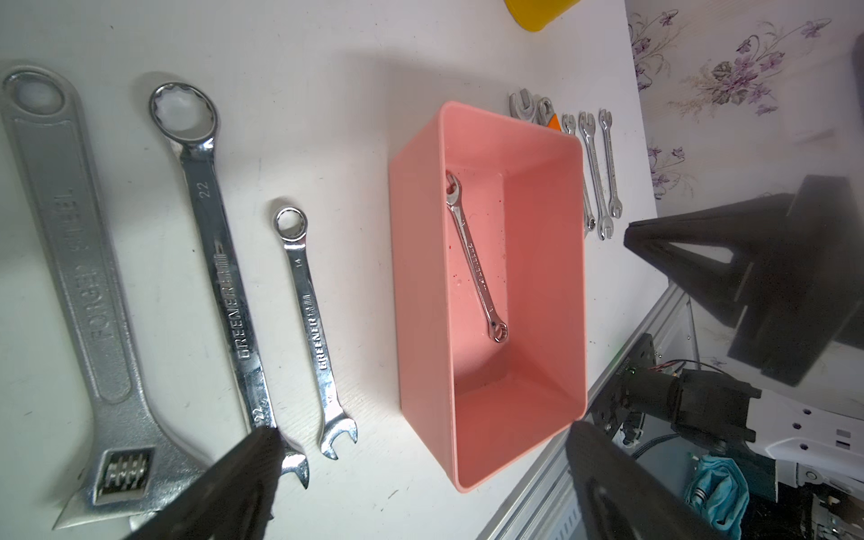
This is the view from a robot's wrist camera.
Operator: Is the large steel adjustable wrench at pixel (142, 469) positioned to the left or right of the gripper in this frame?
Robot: left
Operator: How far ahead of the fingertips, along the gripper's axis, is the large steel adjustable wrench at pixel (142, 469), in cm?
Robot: approx. 3.6 centimeters
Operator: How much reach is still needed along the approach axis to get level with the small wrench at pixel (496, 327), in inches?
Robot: approx. 7.6 inches
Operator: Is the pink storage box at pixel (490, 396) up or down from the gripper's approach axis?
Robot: down
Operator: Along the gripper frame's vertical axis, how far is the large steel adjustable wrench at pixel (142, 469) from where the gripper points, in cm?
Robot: down by 7.6 centimeters
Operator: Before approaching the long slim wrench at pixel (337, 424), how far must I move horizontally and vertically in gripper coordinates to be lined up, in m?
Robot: left by 0.067 meters, down by 0.114 meters
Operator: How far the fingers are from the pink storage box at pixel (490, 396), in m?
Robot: approx. 0.224 meters
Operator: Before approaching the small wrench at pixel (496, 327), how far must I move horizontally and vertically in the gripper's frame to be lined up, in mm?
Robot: right by 72 millimeters, down by 108 millimeters
